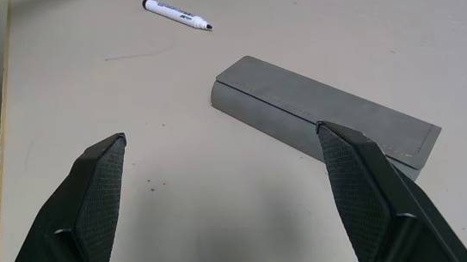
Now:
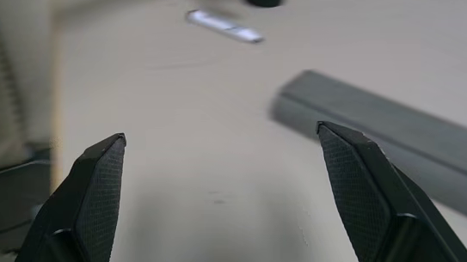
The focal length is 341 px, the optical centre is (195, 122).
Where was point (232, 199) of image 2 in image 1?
[166, 187]
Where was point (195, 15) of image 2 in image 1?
[150, 3]
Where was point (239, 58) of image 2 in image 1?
[189, 46]
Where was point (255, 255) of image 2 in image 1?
[182, 240]
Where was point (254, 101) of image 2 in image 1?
[198, 89]
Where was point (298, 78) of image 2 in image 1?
[236, 65]
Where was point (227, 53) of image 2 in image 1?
[177, 41]
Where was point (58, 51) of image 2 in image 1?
[8, 46]
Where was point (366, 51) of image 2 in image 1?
[315, 33]
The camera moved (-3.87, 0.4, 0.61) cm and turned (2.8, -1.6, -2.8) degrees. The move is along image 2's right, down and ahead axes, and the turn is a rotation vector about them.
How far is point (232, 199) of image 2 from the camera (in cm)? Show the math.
Same point in image 1: (166, 187)
Lens distortion: small
Without the rotation = (166, 187) rotated by (-2.8, 1.6, 2.8) degrees = (172, 203)
Parallax in x = 172 - 232 = -60 px
Pixels from centre = 172 - 195 = -23 px
Depth = (focal length · move right - pixels from centre · move ahead) / parallax = (341 · (-3.87) - (-23) · 0.61) / (-60) = (-1319.67 - (-14.03)) / (-60) = -1305.64 / (-60) = 21.8 cm
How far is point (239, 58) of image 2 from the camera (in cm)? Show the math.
Same point in image 1: (189, 46)
Lens distortion: small
Without the rotation = (189, 46) rotated by (-2.8, 1.6, 2.8) degrees = (202, 63)
Parallax in x = 202 - 239 = -37 px
Pixels from centre = 202 - 195 = 7 px
Depth = (focal length · move right - pixels from centre · move ahead) / parallax = (341 · (-3.87) - 7 · 0.61) / (-37) = (-1319.67 - 4.27) / (-37) = -1323.94 / (-37) = 35.8 cm
